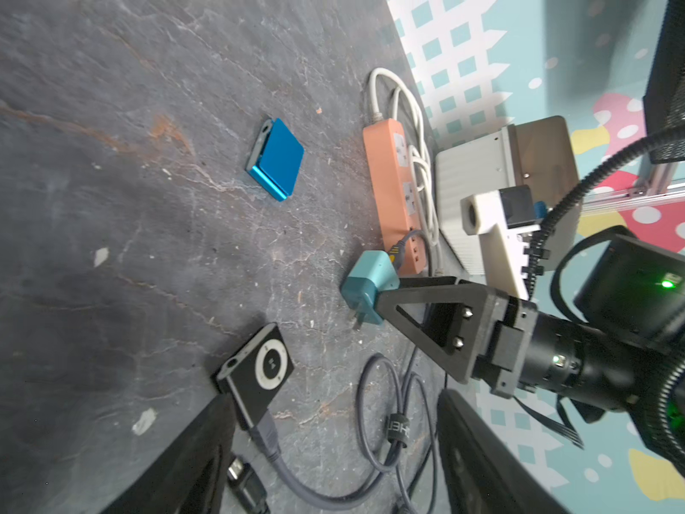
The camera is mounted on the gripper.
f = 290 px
(1) how far away is the spot at pixel (62, 165) from the camera in this shot
Round it. Say it as you would aloud.
Solution: Four inches.
(2) please estimate depth for the spot at pixel (546, 29)
Round it. Say it as you would aloud.
Solution: Nineteen inches.
(3) Tell me the distance from the viewpoint to the spot at pixel (251, 245). Round it. Say it as you would aloud.
Solution: Six inches.
(4) Pick the nearer of the spot at pixel (659, 321) and the spot at pixel (197, 425).
Solution: The spot at pixel (197, 425).
(5) Estimate the camera's range to the spot at pixel (2, 314). Round it. Say it as you would aloud.
Solution: Three inches.
(6) distance from camera to the spot at pixel (29, 155)? Round it. Say it as you would aloud.
Solution: Three inches.
